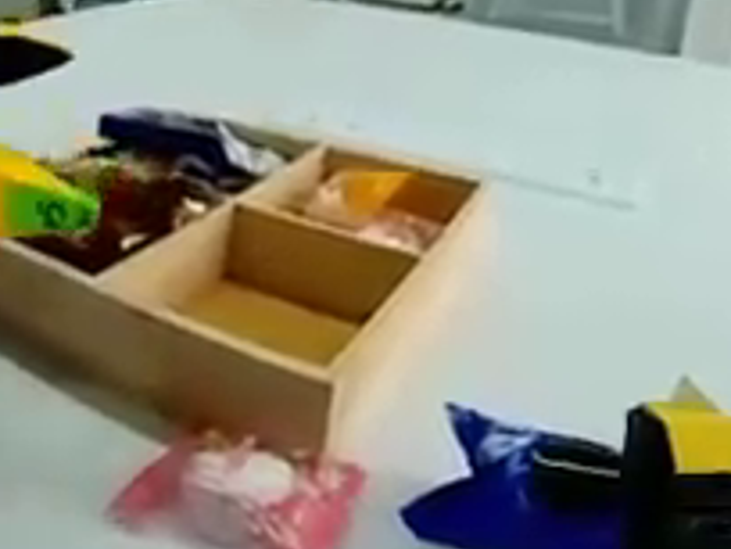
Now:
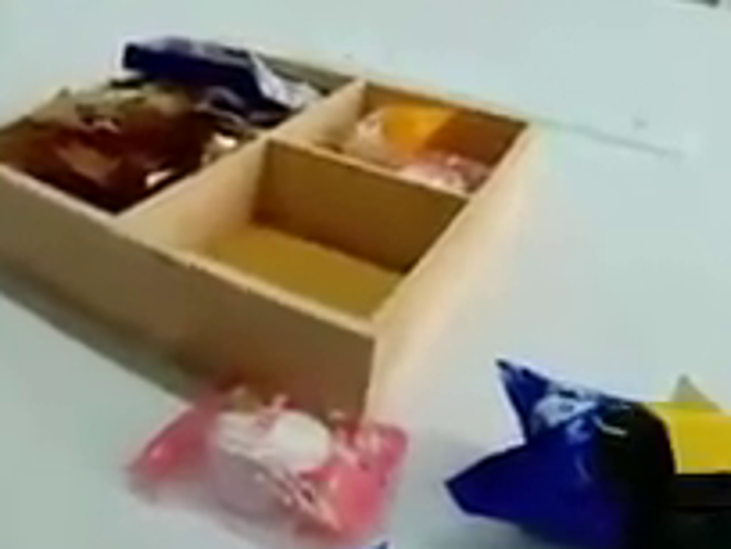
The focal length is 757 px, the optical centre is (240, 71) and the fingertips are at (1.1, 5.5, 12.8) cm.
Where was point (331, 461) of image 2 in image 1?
[295, 495]
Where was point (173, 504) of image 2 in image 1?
[154, 535]
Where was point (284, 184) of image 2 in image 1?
[250, 246]
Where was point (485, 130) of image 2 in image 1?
[440, 191]
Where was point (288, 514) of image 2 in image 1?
[258, 542]
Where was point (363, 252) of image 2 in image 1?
[323, 307]
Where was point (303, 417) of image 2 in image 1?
[270, 456]
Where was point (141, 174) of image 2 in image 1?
[117, 237]
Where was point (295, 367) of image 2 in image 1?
[261, 412]
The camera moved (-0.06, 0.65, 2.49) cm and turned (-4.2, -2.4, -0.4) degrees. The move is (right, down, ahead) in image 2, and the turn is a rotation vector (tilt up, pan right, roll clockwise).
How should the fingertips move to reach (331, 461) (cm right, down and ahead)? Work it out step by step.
Match in image 1: (295, 495)
Lens distortion: too large to triangulate
Depth by eye ≈ 19.1 cm
Right of the camera ≈ 2.6 cm
Down from the camera ≈ 10.9 cm
Offset = (right, down, depth) - fingertips = (2.6, 10.9, 19.1) - (1.1, 5.5, 12.8) = (1.5, 5.4, 6.3) cm
Between the fingers? no
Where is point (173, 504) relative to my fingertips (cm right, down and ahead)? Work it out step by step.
Match in image 1: (154, 535)
Lens distortion: too large to triangulate
Depth by eye ≈ 19.2 cm
Right of the camera ≈ -1.9 cm
Down from the camera ≈ 12.5 cm
Offset = (right, down, depth) - fingertips = (-1.9, 12.5, 19.2) - (1.1, 5.5, 12.8) = (-3.0, 7.0, 6.4) cm
Between the fingers? no
